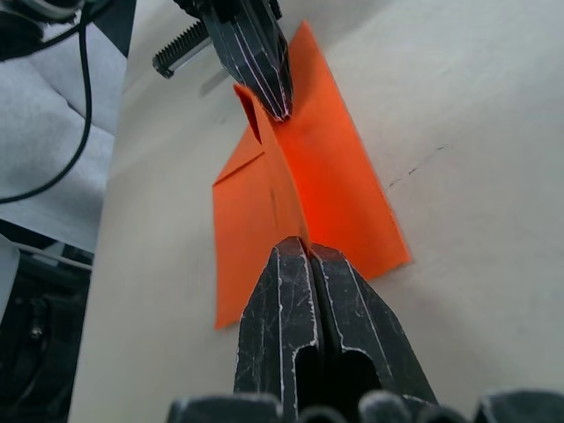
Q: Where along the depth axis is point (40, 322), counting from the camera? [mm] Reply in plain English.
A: 288 mm.
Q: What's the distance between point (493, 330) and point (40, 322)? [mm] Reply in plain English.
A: It's about 335 mm.
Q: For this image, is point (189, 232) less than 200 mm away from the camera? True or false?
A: True.
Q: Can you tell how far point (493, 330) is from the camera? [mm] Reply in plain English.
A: The camera is 78 mm from point (493, 330).
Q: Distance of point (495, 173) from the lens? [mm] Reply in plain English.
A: 92 mm, roughly.
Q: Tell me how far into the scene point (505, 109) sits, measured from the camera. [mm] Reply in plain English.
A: Point (505, 109) sits about 97 mm away.
